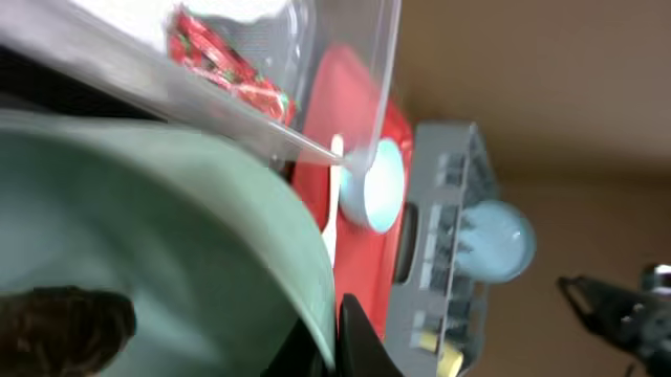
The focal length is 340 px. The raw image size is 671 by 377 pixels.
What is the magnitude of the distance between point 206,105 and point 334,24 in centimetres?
21.0

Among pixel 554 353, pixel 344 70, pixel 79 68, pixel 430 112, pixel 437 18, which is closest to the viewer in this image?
pixel 79 68

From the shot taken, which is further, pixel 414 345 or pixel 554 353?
pixel 554 353

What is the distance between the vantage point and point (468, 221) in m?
0.820

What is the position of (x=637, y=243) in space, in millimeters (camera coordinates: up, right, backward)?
(-148, 821, -916)

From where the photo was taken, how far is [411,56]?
2.022ft

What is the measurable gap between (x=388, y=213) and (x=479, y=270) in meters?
0.437

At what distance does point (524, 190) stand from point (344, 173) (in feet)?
2.949

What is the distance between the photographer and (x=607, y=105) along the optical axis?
65.4 centimetres

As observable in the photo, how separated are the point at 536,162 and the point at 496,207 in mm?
253

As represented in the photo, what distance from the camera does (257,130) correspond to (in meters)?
0.207

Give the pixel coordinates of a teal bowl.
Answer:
(157, 230)

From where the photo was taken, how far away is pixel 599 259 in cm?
94.3

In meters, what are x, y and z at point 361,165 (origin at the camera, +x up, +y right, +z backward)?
(0.018, 0.019, -0.267)

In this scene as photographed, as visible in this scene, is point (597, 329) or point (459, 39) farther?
point (459, 39)

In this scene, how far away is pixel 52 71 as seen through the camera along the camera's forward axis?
0.168 meters

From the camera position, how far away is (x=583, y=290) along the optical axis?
0.445m

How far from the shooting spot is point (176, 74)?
0.145 metres
